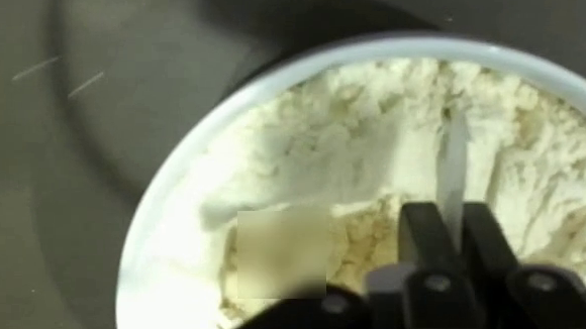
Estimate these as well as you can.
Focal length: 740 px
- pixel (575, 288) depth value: 12.5 cm
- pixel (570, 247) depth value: 19.6 cm
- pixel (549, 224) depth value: 19.6 cm
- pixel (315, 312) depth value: 11.7 cm
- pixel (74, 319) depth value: 28.5 cm
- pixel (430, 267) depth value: 13.5 cm
